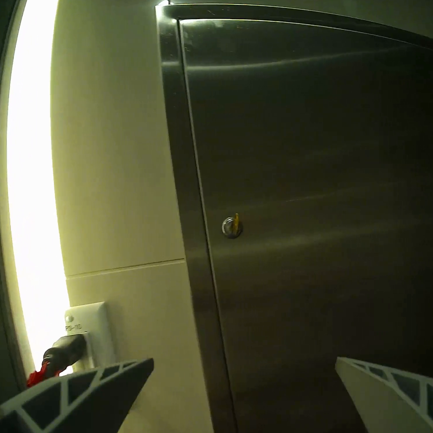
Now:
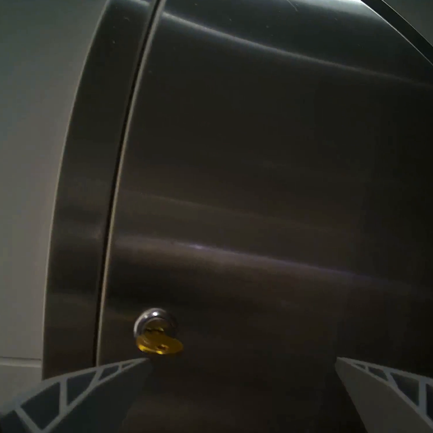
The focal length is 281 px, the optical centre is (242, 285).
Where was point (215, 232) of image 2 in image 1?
[249, 174]
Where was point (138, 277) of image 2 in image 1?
[218, 206]
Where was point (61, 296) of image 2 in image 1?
[187, 222]
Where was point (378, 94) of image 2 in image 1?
[320, 69]
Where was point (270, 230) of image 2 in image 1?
[278, 165]
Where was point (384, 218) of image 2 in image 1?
[354, 138]
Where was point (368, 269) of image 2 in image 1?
[356, 171]
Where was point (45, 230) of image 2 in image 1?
[172, 196]
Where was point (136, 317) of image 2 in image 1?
[222, 225]
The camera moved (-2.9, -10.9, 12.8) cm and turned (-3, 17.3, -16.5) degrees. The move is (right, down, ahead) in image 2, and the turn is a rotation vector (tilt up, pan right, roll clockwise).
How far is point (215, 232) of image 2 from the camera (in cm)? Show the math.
Match in image 1: (249, 174)
Lens distortion: small
Without the rotation = (249, 174) rotated by (3, -17.3, 16.5) degrees = (198, 149)
Disparity in y = 149 − 232 = -83 px
Pixels from centre = 149 − 285 = -136 px
Depth = (focal length × move down − pixels from centre × move ahead) ÷ disparity = (281 × (-10.9) − (-136) × 12.8) ÷ (-83) = (-3062.9 − (-1740.8)) ÷ (-83) = -1322.1 ÷ (-83) = 15.9 cm
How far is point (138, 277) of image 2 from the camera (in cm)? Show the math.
Match in image 1: (218, 206)
Lens distortion: small
Without the rotation = (218, 206) rotated by (3, -17.3, 16.5) degrees = (156, 168)
Disparity in y = 168 − 277 = -109 px
Pixels from centre = 168 − 285 = -117 px
Depth = (focal length × move down − pixels from centre × move ahead) ÷ disparity = (281 × (-10.9) − (-117) × 12.8) ÷ (-109) = (-3062.9 − (-1497.6)) ÷ (-109) = -1565.3 ÷ (-109) = 14.4 cm
